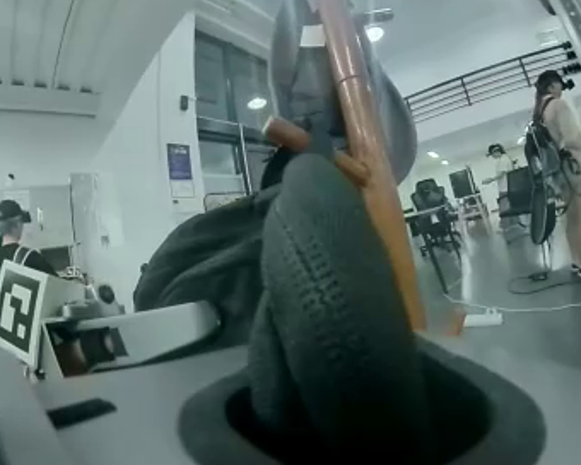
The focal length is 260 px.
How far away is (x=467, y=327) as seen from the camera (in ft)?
4.149

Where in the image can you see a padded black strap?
[330, 284]

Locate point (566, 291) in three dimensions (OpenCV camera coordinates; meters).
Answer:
(1.713, 0.453, 1.047)

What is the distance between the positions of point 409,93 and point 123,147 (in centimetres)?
529.2

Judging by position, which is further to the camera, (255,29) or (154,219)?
(255,29)

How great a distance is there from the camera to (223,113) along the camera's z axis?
13.167 feet

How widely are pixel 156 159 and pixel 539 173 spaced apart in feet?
11.782

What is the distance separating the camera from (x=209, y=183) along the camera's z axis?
12.069 feet

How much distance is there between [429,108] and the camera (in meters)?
4.603

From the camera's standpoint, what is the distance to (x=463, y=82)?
4.032 m

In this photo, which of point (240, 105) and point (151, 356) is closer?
point (151, 356)

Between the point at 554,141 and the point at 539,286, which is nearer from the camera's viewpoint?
the point at 554,141

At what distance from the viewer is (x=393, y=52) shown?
456.0 cm

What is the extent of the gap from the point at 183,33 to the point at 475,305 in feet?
15.395

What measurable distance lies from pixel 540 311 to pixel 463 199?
314.9 centimetres

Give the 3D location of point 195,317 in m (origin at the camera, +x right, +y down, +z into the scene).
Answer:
(-0.065, 0.056, 0.175)

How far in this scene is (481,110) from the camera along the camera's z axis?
3.927 m

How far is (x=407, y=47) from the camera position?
4361mm
